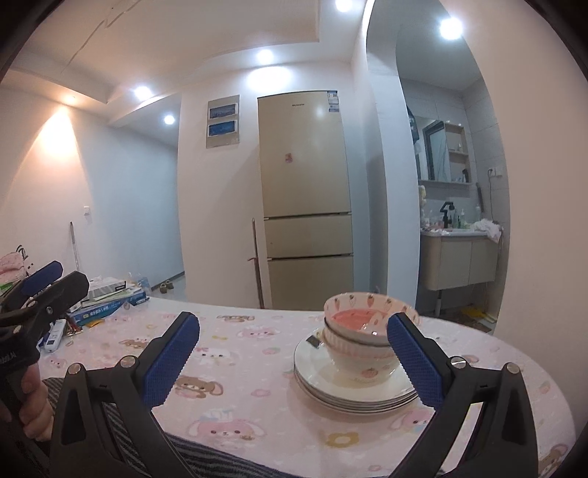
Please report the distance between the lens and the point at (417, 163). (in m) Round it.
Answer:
around 1.59 m
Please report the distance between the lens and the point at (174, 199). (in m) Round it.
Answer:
around 3.52 m
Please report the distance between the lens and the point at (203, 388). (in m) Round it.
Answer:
around 0.27 m
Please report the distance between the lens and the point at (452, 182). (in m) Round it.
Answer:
around 1.63 m
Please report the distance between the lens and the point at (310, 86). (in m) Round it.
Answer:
around 1.66 m
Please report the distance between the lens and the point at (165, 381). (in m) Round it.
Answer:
around 0.06 m
